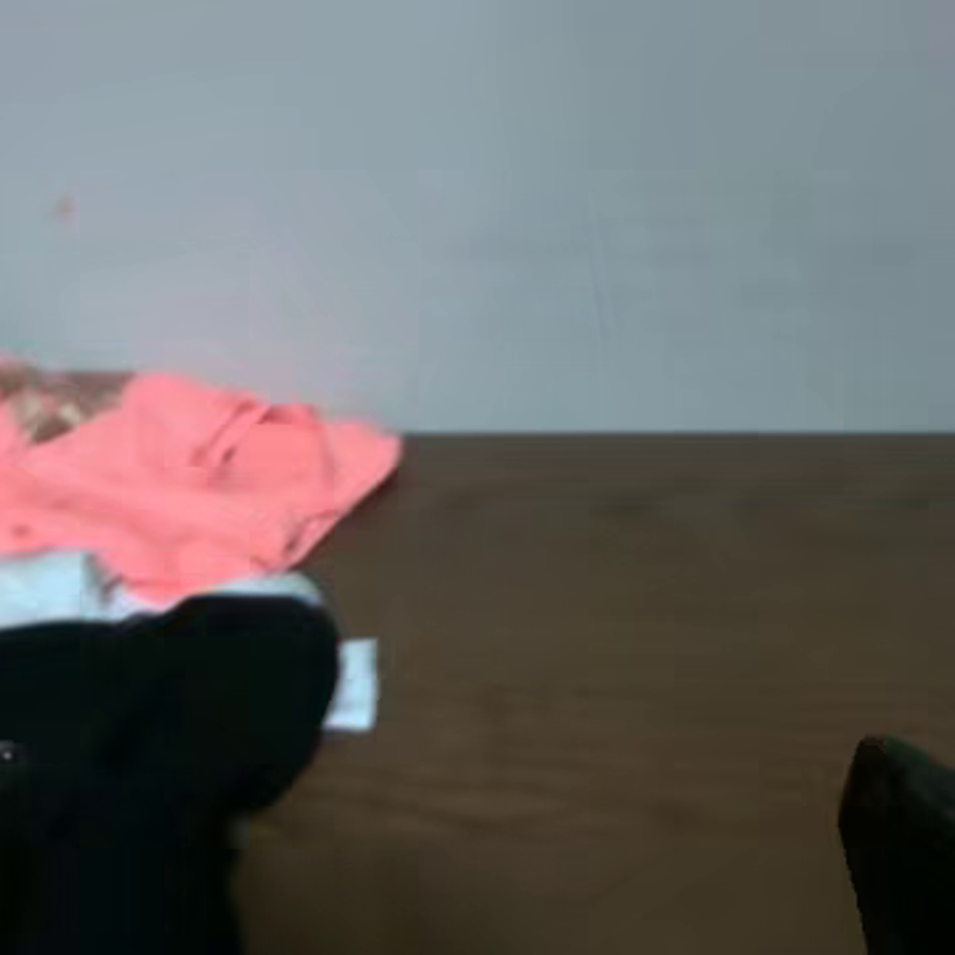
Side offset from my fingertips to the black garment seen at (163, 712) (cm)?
Maybe 11.0 cm left.
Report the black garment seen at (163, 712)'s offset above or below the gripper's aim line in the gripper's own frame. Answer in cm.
Go 17.6 cm down.
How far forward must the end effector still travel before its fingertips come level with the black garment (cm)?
21.1 cm from the fingertips.
